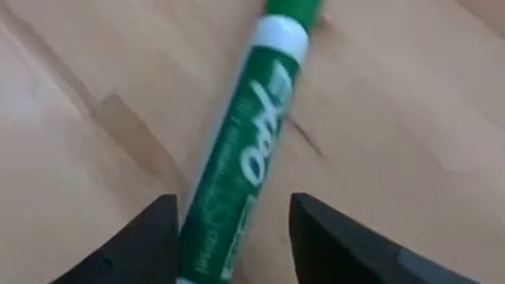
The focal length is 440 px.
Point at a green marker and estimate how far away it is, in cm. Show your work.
Pixel: (241, 178)
Edges: (212, 141), (270, 160)
Span in the image = √((270 − 212)² + (160 − 141)²) = 61 px
True span ≈ 1.6 cm
Depth = focal length × true span ÷ span in the image = 440 × 1.6 ÷ 61 = 11.5 cm
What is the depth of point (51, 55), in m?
0.144
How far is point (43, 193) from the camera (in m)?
0.132
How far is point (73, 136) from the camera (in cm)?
13.6
